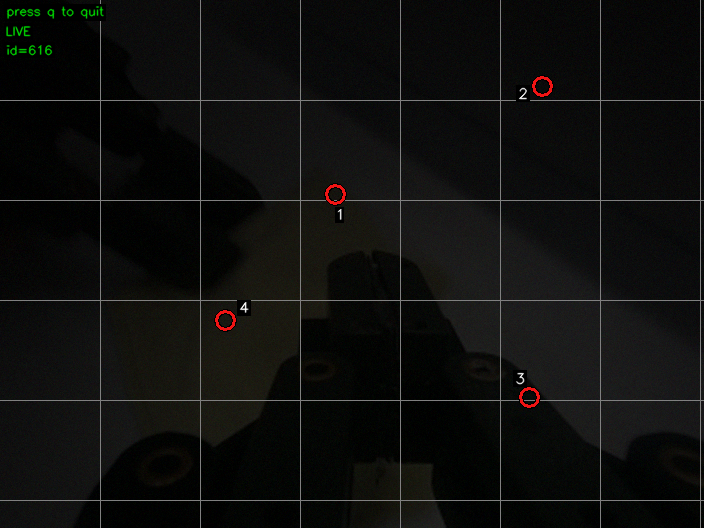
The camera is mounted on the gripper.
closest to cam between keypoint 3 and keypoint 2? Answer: Keypoint 3.
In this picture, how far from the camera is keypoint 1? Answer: The depth is 177 mm.
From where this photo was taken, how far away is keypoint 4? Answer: I'd say 135 mm.
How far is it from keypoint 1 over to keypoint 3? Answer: 126 mm or so.
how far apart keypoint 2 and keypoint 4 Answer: Just about 120 mm.
